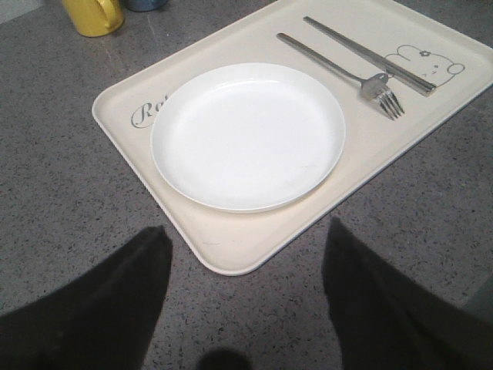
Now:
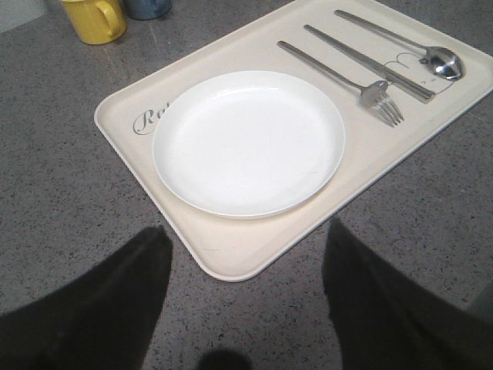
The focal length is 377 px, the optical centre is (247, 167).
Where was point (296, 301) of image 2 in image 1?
[296, 294]
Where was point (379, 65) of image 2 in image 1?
[379, 58]
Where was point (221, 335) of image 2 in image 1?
[221, 329]
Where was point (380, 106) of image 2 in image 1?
[380, 99]
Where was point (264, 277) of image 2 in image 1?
[264, 271]
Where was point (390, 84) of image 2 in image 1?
[390, 77]
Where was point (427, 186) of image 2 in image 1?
[428, 180]
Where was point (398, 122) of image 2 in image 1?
[399, 116]
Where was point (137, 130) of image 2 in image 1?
[135, 123]
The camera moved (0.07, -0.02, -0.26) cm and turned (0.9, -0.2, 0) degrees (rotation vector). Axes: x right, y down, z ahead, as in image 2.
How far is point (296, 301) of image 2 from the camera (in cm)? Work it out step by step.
In image 1: (296, 294)
Lens distortion: small
With the camera's turn undone = (296, 294) rotated by (-0.9, 0.2, 0) degrees = (298, 301)
Disparity in x = 298 − 296 = 2 px, too small to triangulate
Estimated depth ≈ 28.5 cm
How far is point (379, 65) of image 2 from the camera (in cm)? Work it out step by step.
In image 1: (379, 58)
Lens distortion: small
With the camera's turn undone = (379, 58) rotated by (-0.9, 0.2, 0) degrees = (380, 64)
Disparity in x = 380 − 379 = 1 px, too small to triangulate
Estimated depth ≈ 43.3 cm
